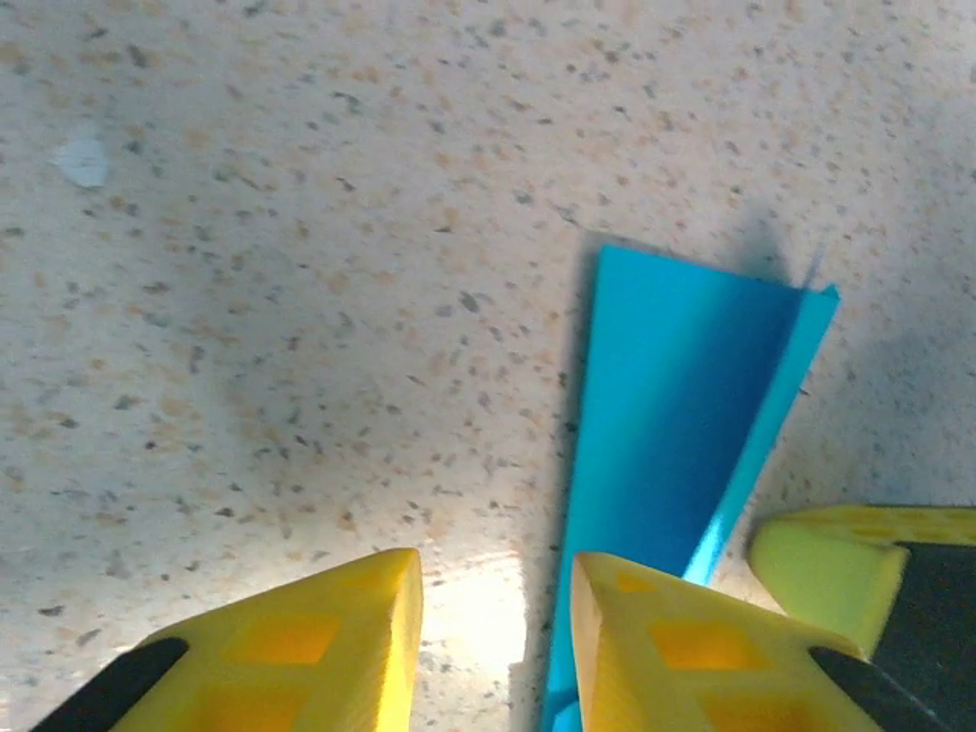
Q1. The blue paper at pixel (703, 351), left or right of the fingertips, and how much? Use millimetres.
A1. 54 millimetres right.

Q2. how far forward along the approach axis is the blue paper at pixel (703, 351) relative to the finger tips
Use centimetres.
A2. Approximately 7.3 centimetres.

